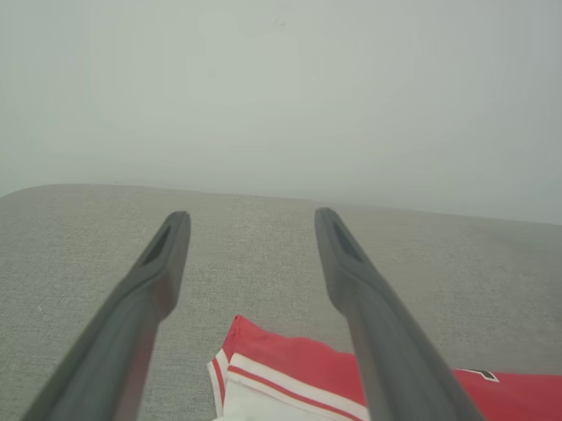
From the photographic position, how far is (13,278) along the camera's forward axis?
0.295m

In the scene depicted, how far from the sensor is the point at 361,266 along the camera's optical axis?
0.082 meters

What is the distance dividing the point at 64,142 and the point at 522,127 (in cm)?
96.4

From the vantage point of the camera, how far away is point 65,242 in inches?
13.77

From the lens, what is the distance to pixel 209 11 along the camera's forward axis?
52.8cm

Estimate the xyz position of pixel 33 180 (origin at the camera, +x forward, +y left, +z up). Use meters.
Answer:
(0.684, 0.566, 0.069)

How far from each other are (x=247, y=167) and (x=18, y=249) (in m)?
0.430

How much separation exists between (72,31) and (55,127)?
19.9cm

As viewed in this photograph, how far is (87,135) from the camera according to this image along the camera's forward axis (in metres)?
0.635

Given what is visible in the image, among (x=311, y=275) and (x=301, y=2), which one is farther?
(x=301, y=2)

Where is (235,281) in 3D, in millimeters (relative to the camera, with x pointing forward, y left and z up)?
(323, 46, -72)

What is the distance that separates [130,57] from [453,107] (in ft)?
2.082

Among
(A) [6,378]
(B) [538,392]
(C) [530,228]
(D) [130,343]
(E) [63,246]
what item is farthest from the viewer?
(C) [530,228]

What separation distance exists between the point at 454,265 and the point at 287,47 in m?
0.447

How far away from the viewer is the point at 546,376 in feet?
0.880

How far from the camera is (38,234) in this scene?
0.360 meters

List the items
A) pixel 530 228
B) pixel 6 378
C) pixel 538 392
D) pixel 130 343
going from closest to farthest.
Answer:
pixel 130 343, pixel 6 378, pixel 538 392, pixel 530 228

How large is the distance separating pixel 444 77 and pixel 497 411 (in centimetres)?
56.3

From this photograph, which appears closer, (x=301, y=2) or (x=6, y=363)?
(x=6, y=363)

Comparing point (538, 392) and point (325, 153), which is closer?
point (538, 392)

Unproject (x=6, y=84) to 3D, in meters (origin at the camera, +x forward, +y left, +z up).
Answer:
(0.577, 0.547, 0.250)

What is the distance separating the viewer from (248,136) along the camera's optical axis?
64.3cm

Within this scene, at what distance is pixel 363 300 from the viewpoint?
7.4cm
